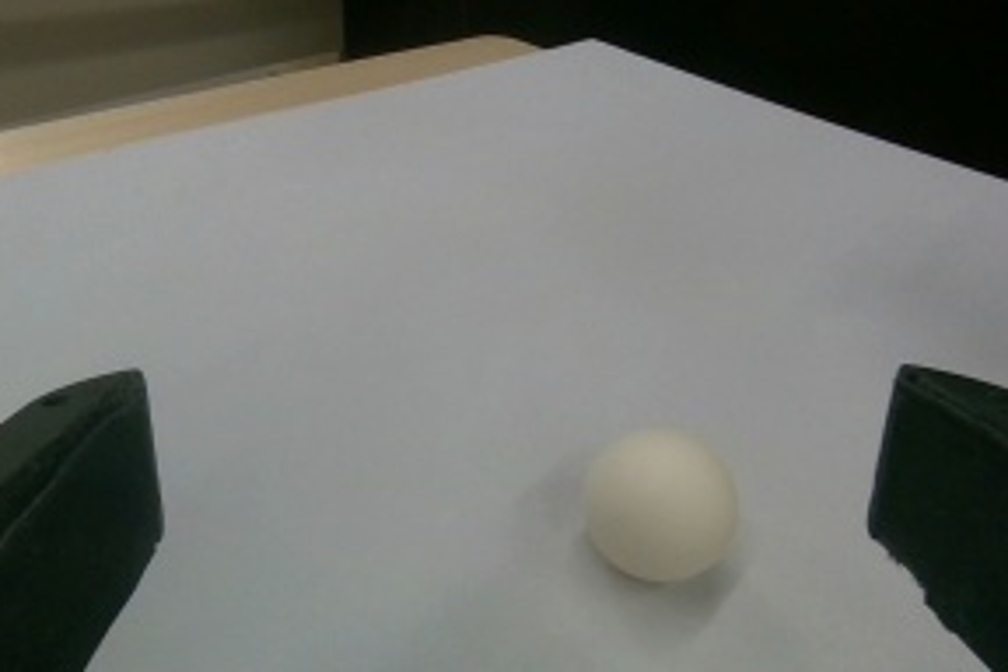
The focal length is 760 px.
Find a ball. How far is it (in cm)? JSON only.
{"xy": [659, 505], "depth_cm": 18.2}
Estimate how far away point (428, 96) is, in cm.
47.3
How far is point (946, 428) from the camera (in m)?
0.071
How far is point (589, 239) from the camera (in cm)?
34.7
